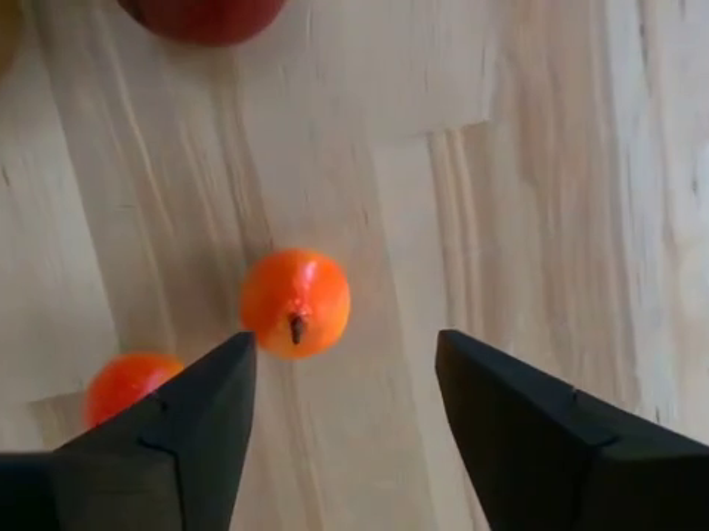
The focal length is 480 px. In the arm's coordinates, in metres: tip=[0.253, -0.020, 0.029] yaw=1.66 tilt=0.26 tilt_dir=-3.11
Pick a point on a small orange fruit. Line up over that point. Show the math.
Small orange fruit: pixel (294, 294)
Going straight down, the gripper lands at: (344, 321)
Gap right in the picture ≈ -0.013 m
Gap up in the picture ≈ 0.008 m
Picture right, in the arm's axes = (cos(yaw), sin(yaw)) = (cos(1.66), sin(1.66)) = (-0.089, 0.996)
Picture up, in the arm's axes = (-sin(yaw), cos(yaw)) = (-0.996, -0.089)
Move = gap right × picture right + gap up × picture up = -0.013 × (-0.089, 0.996) + 0.008 × (-0.996, -0.089) = (-0.007, -0.014) m
New position = tip + move = (0.253, -0.020) + (-0.007, -0.014) = (0.246, -0.034) m
Length of the move = √((-0.007)² + (-0.014)²) = 0.016 m
Lined up already (within 0.02 m)? 0.016 < 0.02, so yes
